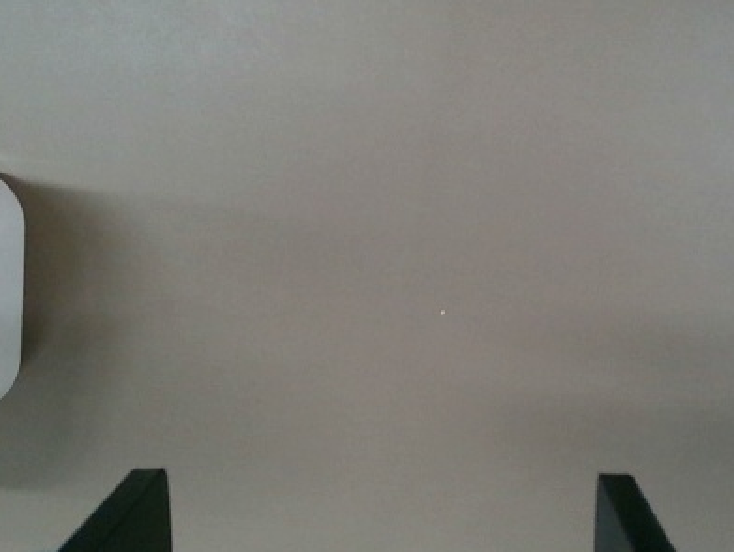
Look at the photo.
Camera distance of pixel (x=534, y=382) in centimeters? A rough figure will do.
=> ~59 centimeters.
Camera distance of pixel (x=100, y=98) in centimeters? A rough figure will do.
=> ~58 centimeters.
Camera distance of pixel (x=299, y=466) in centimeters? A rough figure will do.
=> ~62 centimeters.
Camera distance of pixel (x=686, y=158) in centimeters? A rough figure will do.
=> ~54 centimeters.
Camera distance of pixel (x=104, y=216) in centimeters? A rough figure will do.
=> ~60 centimeters.
